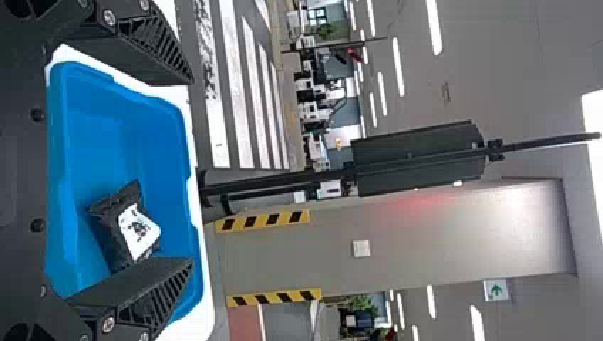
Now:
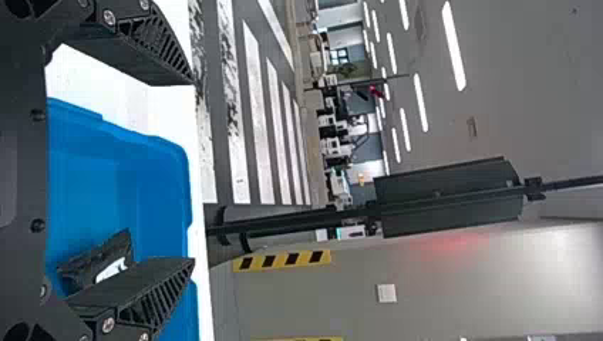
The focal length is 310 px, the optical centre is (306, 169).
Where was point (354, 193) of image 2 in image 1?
[332, 158]
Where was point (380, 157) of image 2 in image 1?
[357, 121]
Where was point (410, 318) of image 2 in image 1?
[382, 270]
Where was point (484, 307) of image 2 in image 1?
[447, 258]
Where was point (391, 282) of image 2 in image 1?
[366, 238]
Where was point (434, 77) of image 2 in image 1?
[412, 42]
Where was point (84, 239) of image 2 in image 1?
[100, 188]
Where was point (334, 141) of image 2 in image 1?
[312, 105]
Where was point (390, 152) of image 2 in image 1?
[367, 117]
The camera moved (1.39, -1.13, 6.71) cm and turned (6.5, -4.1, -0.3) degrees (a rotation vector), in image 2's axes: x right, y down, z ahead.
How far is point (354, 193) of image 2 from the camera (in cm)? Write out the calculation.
Same point in image 1: (332, 158)
Lens distortion: small
Without the rotation = (332, 158) rotated by (-6.5, 4.1, 0.3) degrees = (355, 193)
Disparity in x = 355 − 354 = 1 px, too small to triangulate
Depth by eye ≈ 898.2 cm
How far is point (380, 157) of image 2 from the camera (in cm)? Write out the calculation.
Same point in image 1: (357, 121)
Lens distortion: small
Without the rotation = (357, 121) rotated by (-6.5, 4.1, 0.3) degrees = (380, 156)
Disparity in y = 156 − 157 = -1 px, too small to triangulate
Depth by eye ≈ 902.5 cm
